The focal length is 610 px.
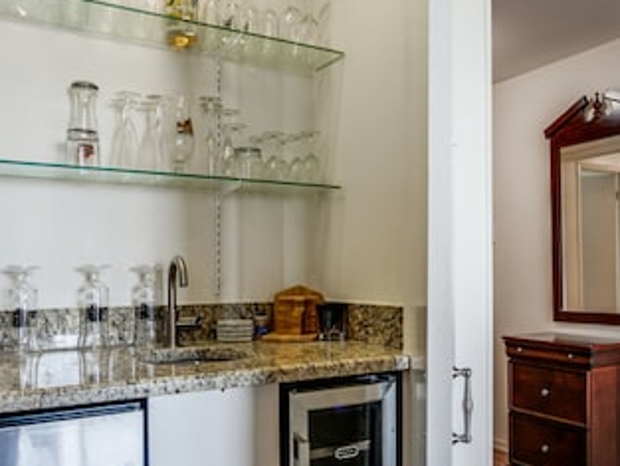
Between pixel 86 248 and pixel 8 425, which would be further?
pixel 86 248

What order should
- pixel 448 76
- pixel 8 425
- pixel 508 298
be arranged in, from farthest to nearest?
pixel 508 298
pixel 448 76
pixel 8 425

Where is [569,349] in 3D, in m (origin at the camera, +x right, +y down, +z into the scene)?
(1.35, 0.61, 2.98)

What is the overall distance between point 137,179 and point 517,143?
2.89 meters

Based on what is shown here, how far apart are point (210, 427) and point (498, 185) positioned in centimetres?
337

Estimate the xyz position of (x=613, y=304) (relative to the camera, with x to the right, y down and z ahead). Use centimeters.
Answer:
(174, 41, 328)

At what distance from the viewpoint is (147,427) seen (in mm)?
1215

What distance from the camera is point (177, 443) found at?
4.08ft

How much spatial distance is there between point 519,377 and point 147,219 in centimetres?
230

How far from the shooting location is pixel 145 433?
1211 millimetres

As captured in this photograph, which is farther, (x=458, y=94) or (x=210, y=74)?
(x=210, y=74)

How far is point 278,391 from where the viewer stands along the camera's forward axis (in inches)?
53.3

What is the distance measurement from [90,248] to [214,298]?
40 cm

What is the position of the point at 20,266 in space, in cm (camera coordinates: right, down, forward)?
(-78, 10, 177)

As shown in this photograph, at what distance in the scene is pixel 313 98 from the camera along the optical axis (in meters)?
2.19

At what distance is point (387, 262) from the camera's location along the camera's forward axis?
5.60 feet

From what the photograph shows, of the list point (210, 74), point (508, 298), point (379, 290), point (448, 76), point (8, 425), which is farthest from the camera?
point (508, 298)

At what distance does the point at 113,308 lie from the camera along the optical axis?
1868 millimetres

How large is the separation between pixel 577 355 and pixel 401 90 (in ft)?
6.50

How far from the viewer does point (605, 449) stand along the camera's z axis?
9.49 ft

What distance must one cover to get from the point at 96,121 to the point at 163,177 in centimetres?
24

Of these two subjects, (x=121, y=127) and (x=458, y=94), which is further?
(x=121, y=127)

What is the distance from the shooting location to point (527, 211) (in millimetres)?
3946
